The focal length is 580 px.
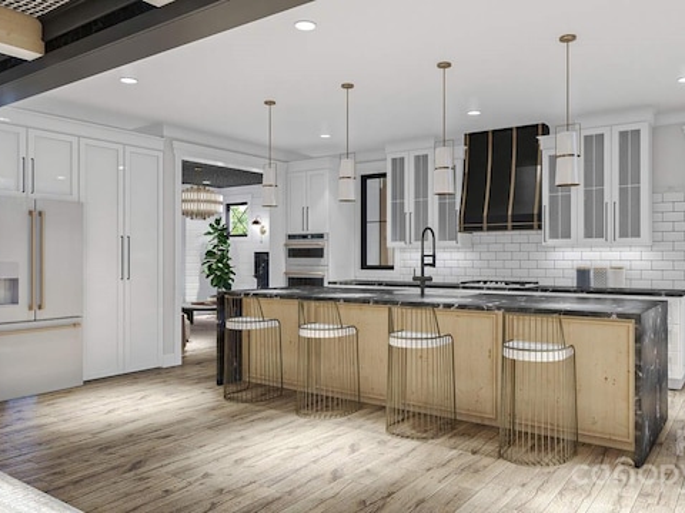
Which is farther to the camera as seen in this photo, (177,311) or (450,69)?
(177,311)

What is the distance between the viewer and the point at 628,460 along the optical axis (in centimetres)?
339

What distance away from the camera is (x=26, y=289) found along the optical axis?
5101mm

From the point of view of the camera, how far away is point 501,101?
5.38m

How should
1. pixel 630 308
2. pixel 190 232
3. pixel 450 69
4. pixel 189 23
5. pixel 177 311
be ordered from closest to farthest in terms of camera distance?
pixel 189 23 → pixel 630 308 → pixel 450 69 → pixel 177 311 → pixel 190 232

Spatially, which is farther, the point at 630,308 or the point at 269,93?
the point at 269,93

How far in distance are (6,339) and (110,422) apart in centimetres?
138

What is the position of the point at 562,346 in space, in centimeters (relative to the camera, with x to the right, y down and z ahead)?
(133, 55, 343)

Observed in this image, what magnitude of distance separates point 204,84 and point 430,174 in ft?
10.2

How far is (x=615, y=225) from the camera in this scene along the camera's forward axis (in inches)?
228

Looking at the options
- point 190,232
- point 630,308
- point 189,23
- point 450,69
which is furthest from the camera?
point 190,232

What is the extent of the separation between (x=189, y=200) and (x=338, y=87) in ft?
15.0

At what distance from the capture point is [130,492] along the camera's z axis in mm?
3046

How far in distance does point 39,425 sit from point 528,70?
453 centimetres

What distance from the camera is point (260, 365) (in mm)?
5448

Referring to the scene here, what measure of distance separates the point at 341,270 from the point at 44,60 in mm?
4995

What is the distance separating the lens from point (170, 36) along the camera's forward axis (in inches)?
117

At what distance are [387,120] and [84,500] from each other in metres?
4.56

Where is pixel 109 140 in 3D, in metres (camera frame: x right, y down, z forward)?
(-2.33, -1.16, 5.87)

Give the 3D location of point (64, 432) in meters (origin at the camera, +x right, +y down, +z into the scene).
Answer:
(-1.92, 1.22, 4.09)

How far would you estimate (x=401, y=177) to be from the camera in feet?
24.1

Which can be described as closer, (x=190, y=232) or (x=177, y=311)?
(x=177, y=311)

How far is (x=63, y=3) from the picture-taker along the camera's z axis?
10.7 feet
